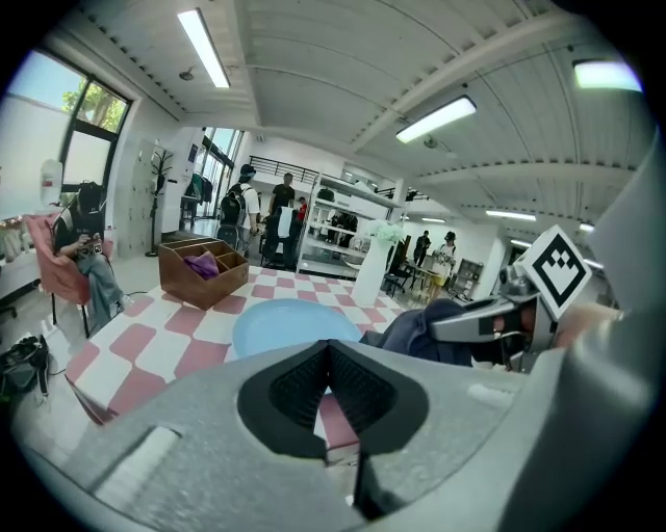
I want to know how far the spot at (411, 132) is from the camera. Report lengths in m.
around 1.5m
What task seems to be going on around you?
Handling items on a table
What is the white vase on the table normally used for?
Holding flowers
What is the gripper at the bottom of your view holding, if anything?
Nothing
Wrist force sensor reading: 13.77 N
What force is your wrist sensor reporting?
My wrist force sensor reads 13.77 N.
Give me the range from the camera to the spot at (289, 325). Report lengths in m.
around 0.3m
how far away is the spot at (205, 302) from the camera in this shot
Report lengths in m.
around 0.3m
